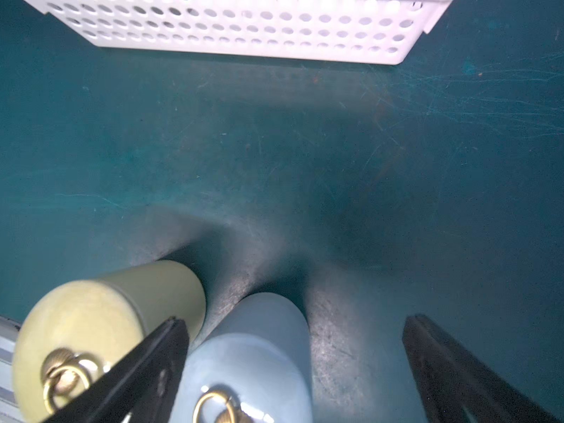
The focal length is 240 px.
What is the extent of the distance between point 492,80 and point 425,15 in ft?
0.374

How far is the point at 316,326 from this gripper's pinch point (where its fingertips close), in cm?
13.5

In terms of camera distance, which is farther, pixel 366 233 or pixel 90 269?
pixel 90 269

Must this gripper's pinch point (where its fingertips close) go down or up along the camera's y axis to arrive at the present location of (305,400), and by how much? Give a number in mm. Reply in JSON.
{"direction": "down", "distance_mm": 48}

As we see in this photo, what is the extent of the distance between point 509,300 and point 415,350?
189 millimetres

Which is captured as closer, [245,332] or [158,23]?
[245,332]

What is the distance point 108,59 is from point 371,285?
34.2 centimetres

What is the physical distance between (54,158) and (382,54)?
1.110 feet

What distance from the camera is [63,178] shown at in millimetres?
249

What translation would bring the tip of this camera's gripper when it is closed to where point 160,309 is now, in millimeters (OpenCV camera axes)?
(-86, 14, 69)

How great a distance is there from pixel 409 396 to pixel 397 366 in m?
0.025

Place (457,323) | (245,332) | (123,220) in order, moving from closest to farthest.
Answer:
(245,332) < (457,323) < (123,220)

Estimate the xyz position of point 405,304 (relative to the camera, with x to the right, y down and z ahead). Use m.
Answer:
(0.112, 0.078, 0.213)

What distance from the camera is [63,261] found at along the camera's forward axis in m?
0.245

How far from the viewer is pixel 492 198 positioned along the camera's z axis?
0.691ft

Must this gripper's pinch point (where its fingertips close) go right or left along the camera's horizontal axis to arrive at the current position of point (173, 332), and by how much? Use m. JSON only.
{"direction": "left", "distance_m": 0.047}

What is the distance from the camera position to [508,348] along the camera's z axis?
204 millimetres

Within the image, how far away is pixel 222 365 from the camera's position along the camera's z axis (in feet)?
0.411

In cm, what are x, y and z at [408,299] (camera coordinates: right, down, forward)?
(11.5, 7.4, 21.3)

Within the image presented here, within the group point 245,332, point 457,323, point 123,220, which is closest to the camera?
point 245,332

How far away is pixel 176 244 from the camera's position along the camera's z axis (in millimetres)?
235

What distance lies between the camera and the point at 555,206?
0.205 metres

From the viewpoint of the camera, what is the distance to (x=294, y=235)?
0.226 meters

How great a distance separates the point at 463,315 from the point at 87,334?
0.279 meters

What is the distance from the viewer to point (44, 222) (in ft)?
0.816

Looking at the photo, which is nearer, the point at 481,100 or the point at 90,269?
the point at 481,100

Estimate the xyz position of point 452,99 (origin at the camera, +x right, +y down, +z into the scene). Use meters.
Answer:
(0.164, -0.100, 0.218)
